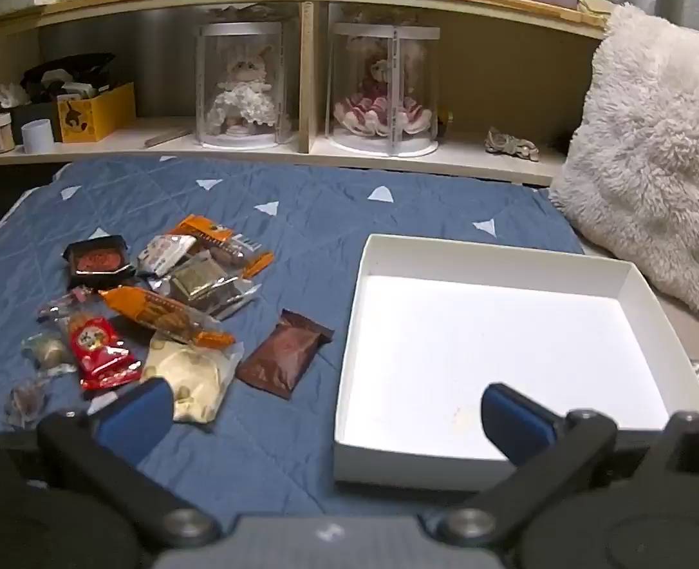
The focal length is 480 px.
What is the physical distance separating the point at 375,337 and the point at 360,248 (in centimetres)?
15.0

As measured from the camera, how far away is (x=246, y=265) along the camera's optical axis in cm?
52.0

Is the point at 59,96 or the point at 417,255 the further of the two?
the point at 59,96

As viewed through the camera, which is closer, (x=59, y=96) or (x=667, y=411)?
(x=667, y=411)

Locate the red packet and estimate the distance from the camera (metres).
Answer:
(97, 347), 0.382 metres

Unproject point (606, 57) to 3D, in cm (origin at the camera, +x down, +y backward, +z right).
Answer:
(-33.7, -58.5, 39.0)

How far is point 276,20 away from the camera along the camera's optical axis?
2.260 feet

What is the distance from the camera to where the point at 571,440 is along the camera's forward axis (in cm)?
7.8

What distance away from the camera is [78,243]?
0.483 m

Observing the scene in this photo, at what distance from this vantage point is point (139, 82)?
0.968 meters

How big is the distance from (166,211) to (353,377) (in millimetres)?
357

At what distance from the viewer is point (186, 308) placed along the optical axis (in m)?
0.428

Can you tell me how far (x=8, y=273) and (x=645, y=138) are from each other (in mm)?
822

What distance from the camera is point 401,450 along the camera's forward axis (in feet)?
0.986

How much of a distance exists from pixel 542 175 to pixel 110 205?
0.688m

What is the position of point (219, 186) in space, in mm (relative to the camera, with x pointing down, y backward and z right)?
(-141, -664, -187)

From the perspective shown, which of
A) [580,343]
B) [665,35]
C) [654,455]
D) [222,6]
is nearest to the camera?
[654,455]

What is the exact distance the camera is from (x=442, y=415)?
385 mm
